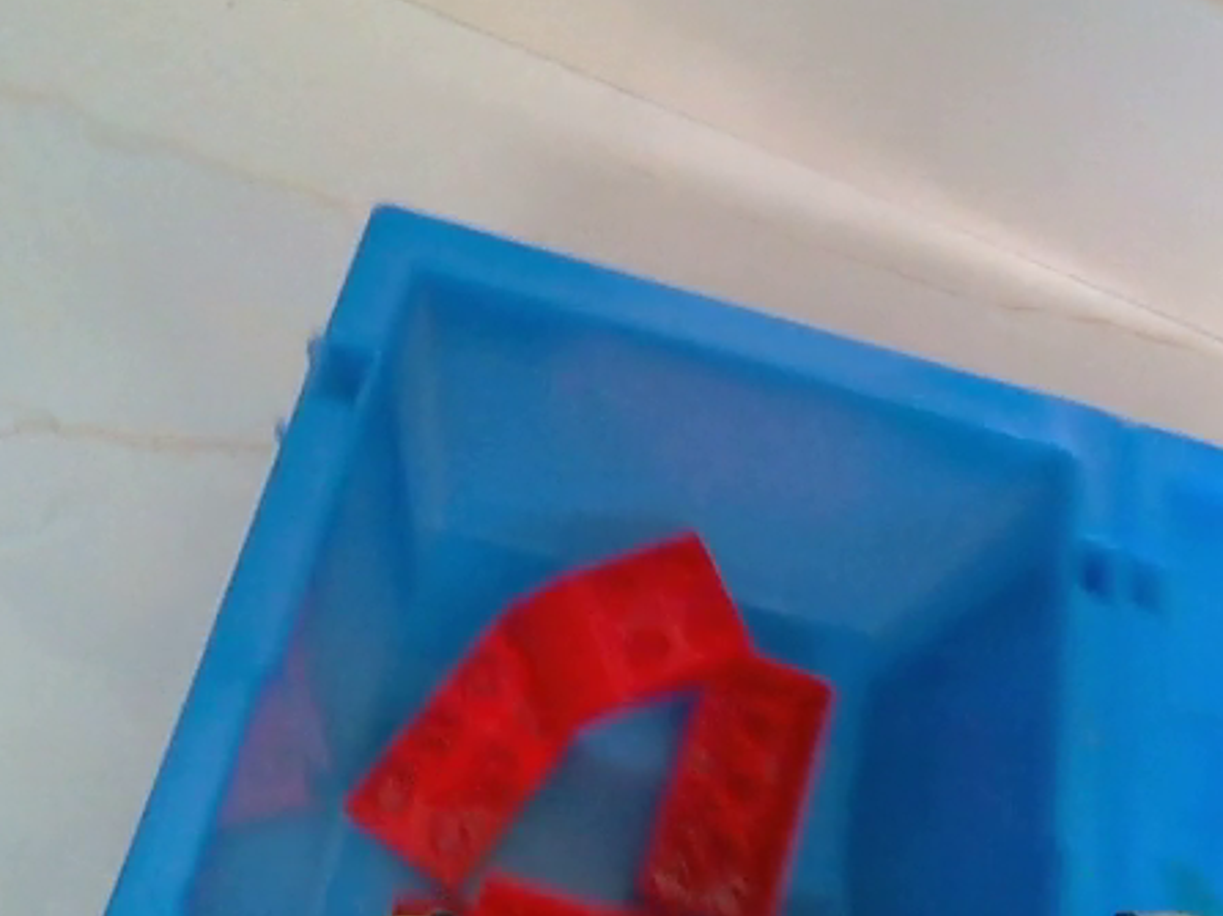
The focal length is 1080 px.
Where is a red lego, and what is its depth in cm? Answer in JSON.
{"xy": [640, 626], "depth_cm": 25.0}
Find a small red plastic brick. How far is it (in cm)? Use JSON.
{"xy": [739, 791], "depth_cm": 26.0}
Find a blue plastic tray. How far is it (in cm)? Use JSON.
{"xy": [1144, 667], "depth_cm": 20.2}
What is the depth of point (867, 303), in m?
0.359
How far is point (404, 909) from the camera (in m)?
0.245
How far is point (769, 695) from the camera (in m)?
0.270
